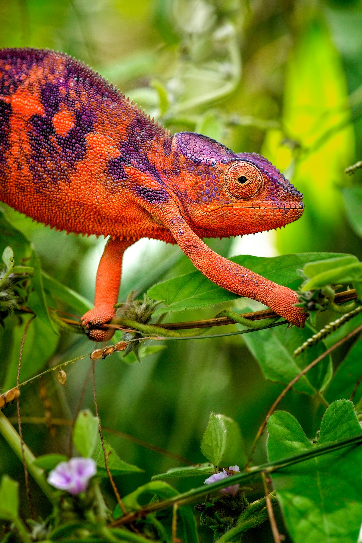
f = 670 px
Operator: Tell me which of the point at (x=11, y=183) and the point at (x=334, y=270) sits nearer to the lens.
(A) the point at (x=334, y=270) (B) the point at (x=11, y=183)
Robot: (A) the point at (x=334, y=270)
Operator: How far are the point at (x=11, y=183) and the green leaf seen at (x=214, y=294) from each other?
(A) 295 mm (B) 34 mm (C) 143 mm (D) 70 mm
Robot: (D) 70 mm
Operator: What's the camera depth reading for the green leaf seen at (x=214, y=294)?
(A) 91 mm (B) 183 mm (C) 368 mm
Robot: (B) 183 mm
Operator: Range to the point at (x=159, y=140)?
(A) 359 mm (B) 654 mm (C) 197 mm (D) 108 mm
Robot: (C) 197 mm
Operator: Distance between the point at (x=120, y=130) and the point at (x=334, y=270) please
(A) 79 mm (B) 147 mm
Robot: (A) 79 mm
Operator: How far does the point at (x=120, y=130) lie from the point of view of this shot?
(A) 54 mm (B) 29 mm (C) 194 mm (D) 103 mm
Robot: (C) 194 mm
